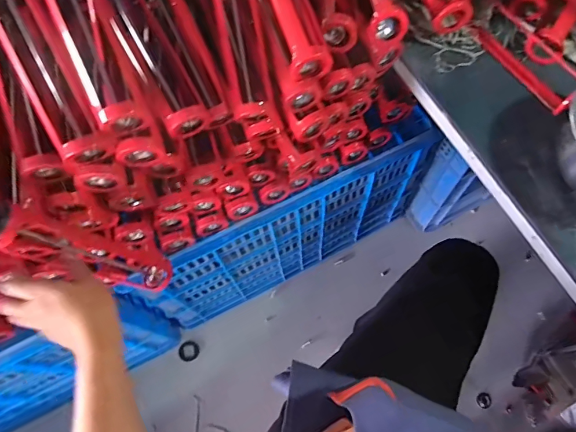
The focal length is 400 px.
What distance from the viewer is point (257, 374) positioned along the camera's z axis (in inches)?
37.99

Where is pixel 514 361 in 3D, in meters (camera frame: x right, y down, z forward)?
(0.577, 0.369, 0.964)

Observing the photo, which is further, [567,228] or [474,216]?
[474,216]

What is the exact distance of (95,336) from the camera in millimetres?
435

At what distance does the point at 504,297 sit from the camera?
103.8cm

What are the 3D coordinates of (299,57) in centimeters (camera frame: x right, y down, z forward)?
(1.6, -19.2, 49.4)

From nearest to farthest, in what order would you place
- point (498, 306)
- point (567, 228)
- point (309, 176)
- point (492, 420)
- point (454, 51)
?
point (567, 228)
point (454, 51)
point (309, 176)
point (492, 420)
point (498, 306)

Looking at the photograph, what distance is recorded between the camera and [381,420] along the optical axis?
0.29 m

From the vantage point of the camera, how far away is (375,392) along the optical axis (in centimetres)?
36.4

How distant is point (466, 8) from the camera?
1.773ft

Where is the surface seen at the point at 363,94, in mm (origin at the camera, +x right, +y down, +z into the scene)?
(119, -190, 625)

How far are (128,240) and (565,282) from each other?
0.61m

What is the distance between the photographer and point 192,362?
98.3 centimetres

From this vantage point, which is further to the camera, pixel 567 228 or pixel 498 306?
pixel 498 306

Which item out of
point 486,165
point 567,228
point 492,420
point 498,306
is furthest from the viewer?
point 498,306

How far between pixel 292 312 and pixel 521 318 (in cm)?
60.1

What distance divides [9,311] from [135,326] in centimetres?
37.4

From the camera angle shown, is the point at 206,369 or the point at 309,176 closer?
the point at 309,176

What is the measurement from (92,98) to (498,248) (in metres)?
1.03

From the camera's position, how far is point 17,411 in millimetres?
892

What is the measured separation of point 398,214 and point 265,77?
2.296 ft

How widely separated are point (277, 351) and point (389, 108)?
2.068 ft

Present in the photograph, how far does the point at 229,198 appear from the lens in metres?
0.67
